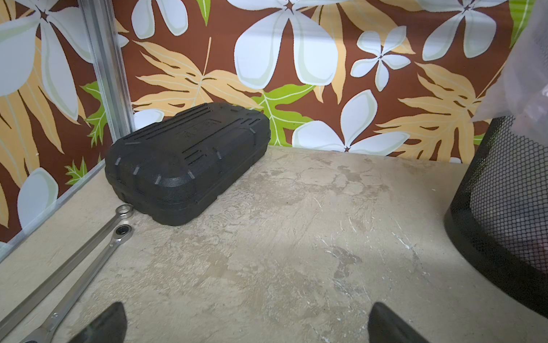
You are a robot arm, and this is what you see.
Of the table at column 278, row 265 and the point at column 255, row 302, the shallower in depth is the point at column 255, row 302.
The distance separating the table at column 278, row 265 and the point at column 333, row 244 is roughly 2.9 inches.
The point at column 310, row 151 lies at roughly 18.9 inches from the camera.
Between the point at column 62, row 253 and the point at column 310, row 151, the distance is 15.7 inches.
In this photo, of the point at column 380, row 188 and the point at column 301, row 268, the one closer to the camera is the point at column 301, row 268.
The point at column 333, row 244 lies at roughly 11.4 inches from the camera.
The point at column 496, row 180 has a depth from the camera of 11.3 inches.
